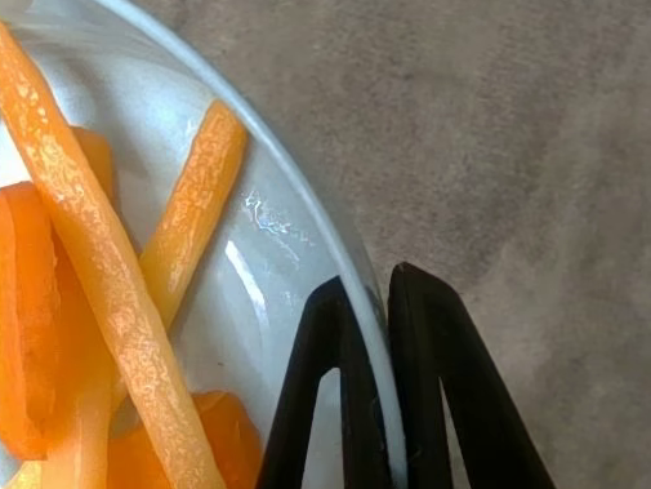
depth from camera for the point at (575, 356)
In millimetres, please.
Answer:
Roughly 706 mm from the viewpoint.
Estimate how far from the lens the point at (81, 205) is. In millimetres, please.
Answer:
I'd say 125 mm.
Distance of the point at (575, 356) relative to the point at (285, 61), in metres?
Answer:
Roughly 0.355 m in a straight line.
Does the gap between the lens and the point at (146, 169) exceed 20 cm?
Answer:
No
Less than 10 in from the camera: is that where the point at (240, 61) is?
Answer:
No
